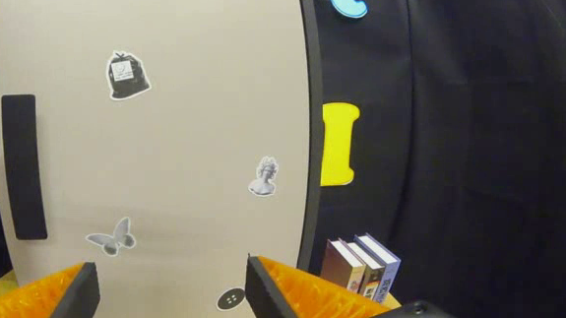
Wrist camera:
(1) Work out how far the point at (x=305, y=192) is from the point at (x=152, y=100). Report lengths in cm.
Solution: 21.6 cm
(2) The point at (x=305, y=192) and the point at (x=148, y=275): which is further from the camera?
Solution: the point at (x=305, y=192)
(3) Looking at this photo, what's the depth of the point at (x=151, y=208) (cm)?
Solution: 27.4 cm
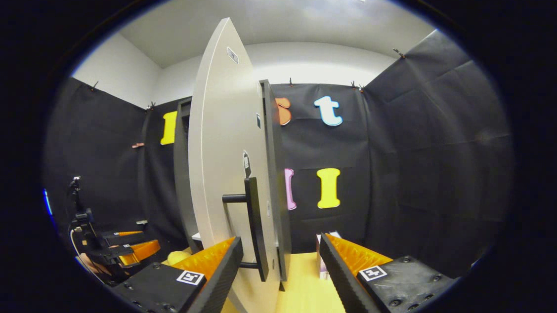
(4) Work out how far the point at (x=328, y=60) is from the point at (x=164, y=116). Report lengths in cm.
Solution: 149.9 cm
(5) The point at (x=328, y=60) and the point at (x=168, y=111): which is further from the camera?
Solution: the point at (x=328, y=60)
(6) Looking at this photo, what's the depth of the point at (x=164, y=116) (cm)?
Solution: 97.2 cm
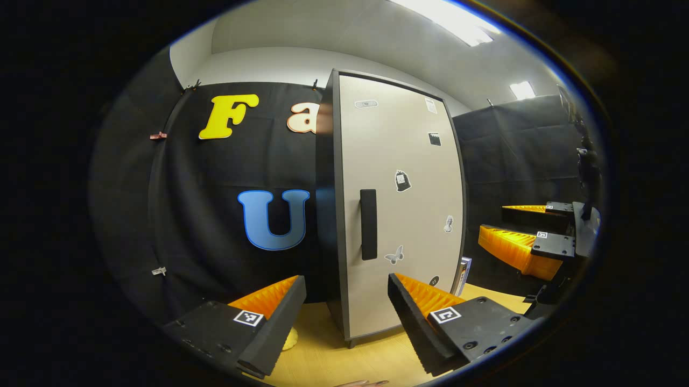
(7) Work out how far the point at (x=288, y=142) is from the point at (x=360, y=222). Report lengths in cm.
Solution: 60.4 cm
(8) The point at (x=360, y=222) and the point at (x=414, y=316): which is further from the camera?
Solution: the point at (x=360, y=222)
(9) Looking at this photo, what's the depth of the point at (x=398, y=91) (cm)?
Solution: 34.8 cm
